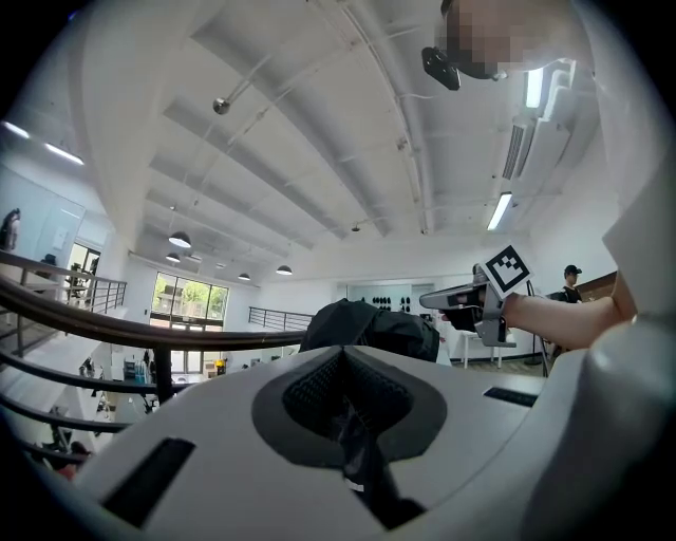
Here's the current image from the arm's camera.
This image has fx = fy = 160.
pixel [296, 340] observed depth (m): 0.88
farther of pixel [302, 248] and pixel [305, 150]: pixel [302, 248]
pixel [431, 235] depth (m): 4.04
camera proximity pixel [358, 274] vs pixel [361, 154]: pixel [361, 154]
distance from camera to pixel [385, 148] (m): 2.10
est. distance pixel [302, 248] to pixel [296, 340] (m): 5.54
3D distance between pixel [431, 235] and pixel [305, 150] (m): 3.74
